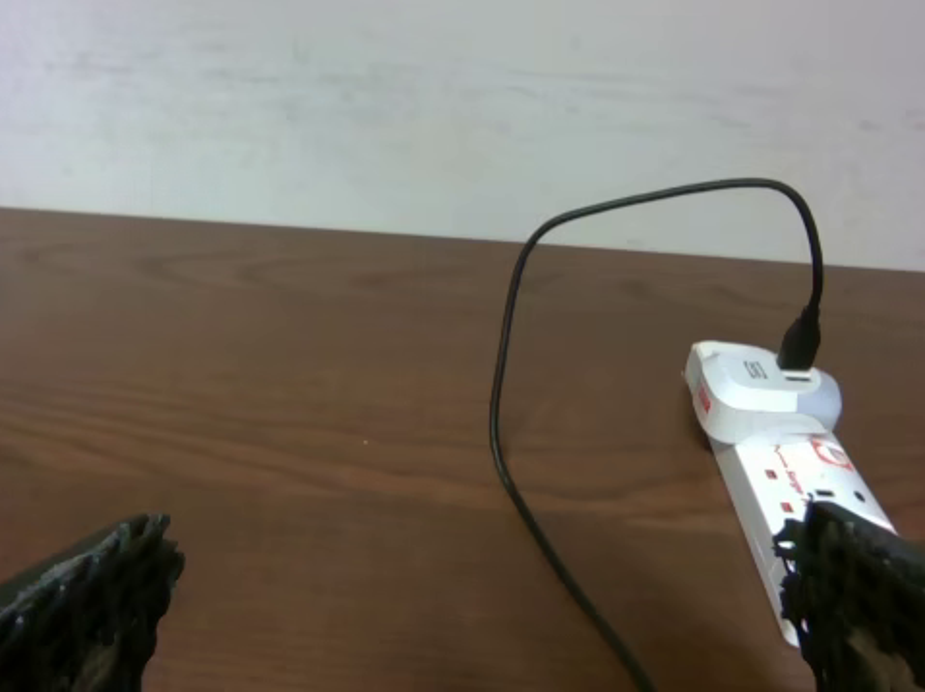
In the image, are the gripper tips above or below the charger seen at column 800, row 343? Below.
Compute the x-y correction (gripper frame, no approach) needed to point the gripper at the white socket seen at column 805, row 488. Right: 15.8 cm and down: 11.3 cm.
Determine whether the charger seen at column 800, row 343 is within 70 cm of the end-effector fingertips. Yep.
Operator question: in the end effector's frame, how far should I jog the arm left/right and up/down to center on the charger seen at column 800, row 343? Right: 17.9 cm and down: 7.0 cm.
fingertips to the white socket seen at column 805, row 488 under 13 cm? Nope.
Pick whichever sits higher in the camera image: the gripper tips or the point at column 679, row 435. The point at column 679, row 435.
